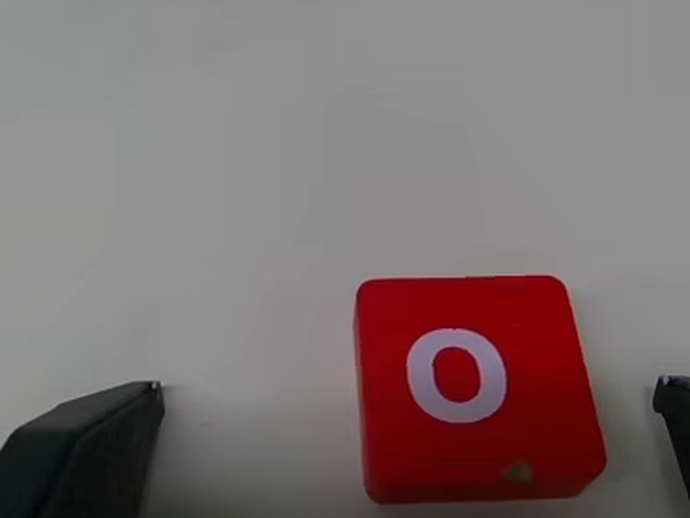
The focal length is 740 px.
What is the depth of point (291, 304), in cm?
12.2
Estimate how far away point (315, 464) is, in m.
0.108
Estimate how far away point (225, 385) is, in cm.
11.4
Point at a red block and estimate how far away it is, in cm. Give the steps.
Position in the image: (477, 400)
Edge pixels: (361, 392), (587, 384)
Apparent span = sqrt((587 - 361)^2 + (392 - 384)^2) = 226 px
Actual span ≈ 3.1 cm
Distance = focal length * actual span / apparent span = 740 * 3.1 / 226 = 10.2 cm
